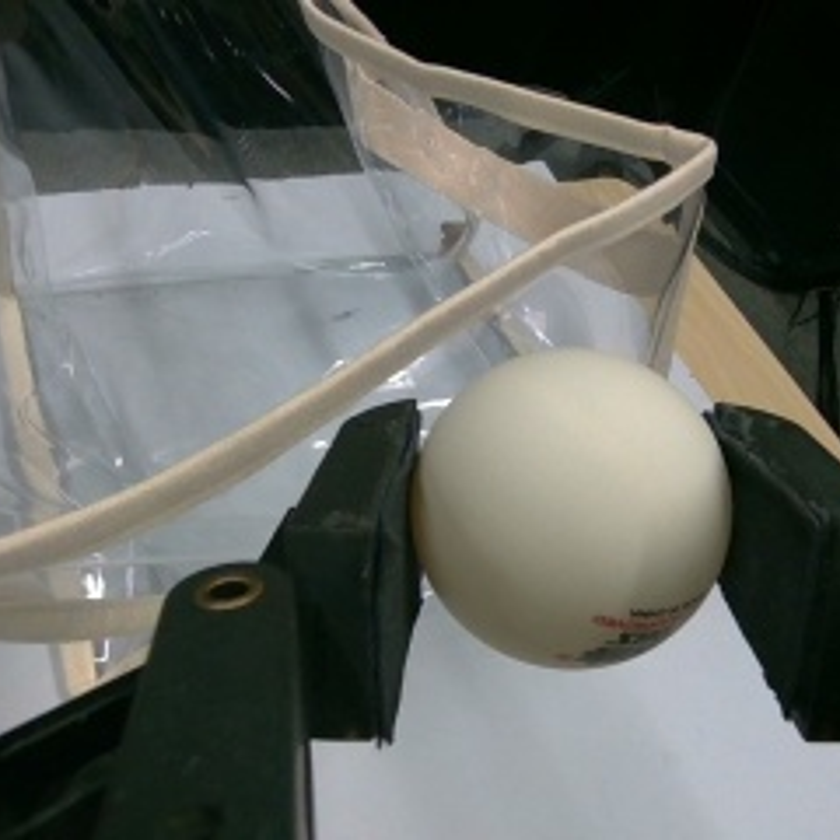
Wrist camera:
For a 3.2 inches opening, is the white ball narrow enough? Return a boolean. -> True
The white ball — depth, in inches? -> 3 inches
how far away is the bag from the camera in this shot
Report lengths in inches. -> 15 inches
